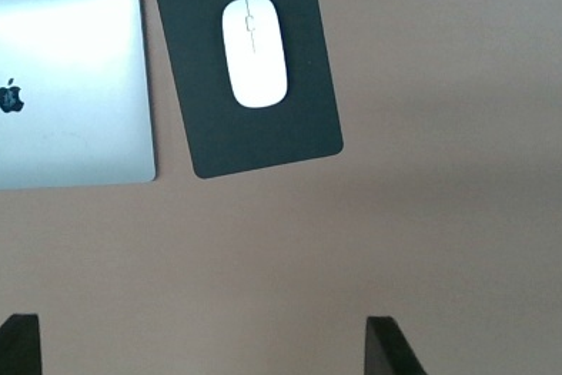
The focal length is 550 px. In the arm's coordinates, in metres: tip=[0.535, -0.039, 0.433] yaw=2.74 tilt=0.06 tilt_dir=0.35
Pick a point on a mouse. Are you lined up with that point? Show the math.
Mouse: pixel (253, 43)
Where the gripper would land: (246, 140)
Offset right in the picture ≈ 0.009 m
Offset up in the picture ≈ 0.102 m
Picture right, in the arm's axes = (cos(yaw), sin(yaw)) = (cos(2.74), sin(2.74)) = (-0.920, 0.391)
Picture up, in the arm's axes = (-sin(yaw), cos(yaw)) = (-0.391, -0.920)
Move = offset right · picture right + offset up · picture up = 0.009 · (-0.920, 0.391) + 0.102 · (-0.391, -0.920) = (-0.048, -0.090) m
Goal = tip + move = (0.535, -0.039) + (-0.048, -0.090) = (0.487, -0.129) m
Distance to move = √((-0.048)² + (-0.090)²) = 0.102 m
Lined up (within 0.02 m)? 0.102 ≥ 0.02, so no
